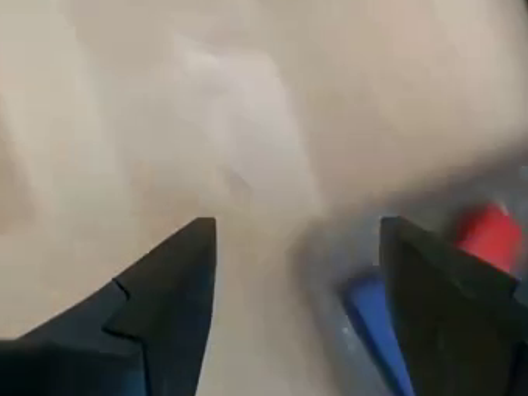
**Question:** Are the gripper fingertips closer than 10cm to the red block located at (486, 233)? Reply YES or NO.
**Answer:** NO

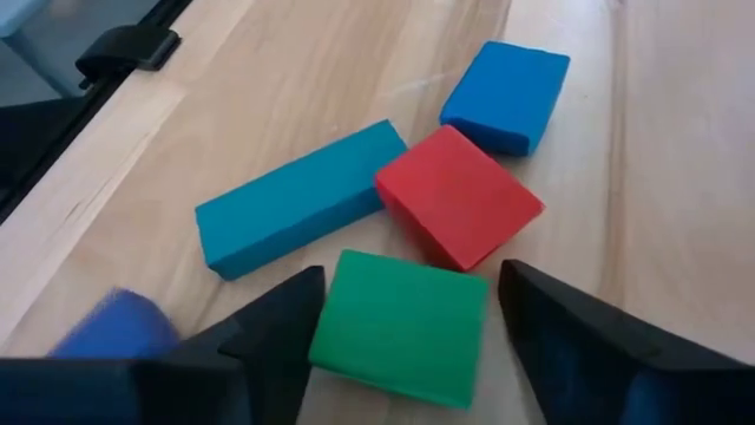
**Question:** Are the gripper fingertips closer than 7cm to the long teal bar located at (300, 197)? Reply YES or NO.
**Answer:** YES

